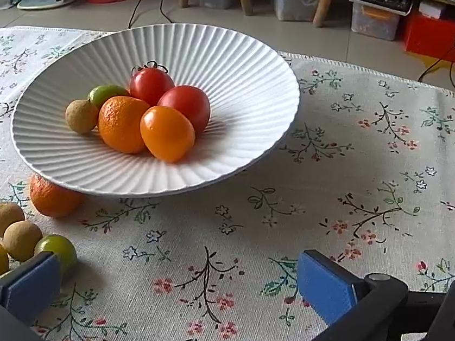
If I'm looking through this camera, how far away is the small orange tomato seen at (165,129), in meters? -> I'd say 0.252 meters.
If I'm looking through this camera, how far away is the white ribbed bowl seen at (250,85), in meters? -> I'd say 0.306 meters.
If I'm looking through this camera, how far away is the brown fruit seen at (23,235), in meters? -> I'd say 0.227 meters.
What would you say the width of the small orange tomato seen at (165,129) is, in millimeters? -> I'd put it at 38 millimeters.
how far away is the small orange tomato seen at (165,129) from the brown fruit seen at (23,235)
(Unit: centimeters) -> 10.9 centimeters or so.
